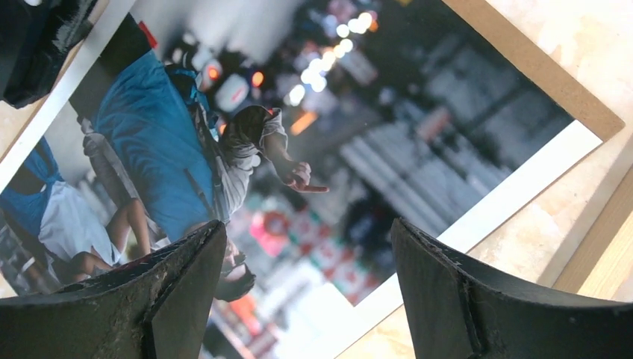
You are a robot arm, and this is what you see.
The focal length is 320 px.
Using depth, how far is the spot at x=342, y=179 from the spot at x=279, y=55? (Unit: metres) 0.092 metres
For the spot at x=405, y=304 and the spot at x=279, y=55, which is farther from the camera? The spot at x=279, y=55
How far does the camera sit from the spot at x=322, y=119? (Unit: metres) 0.208 metres
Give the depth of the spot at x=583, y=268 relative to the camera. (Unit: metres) 0.169 metres
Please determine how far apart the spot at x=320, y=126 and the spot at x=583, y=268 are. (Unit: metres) 0.166 metres
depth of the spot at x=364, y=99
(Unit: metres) 0.201 metres
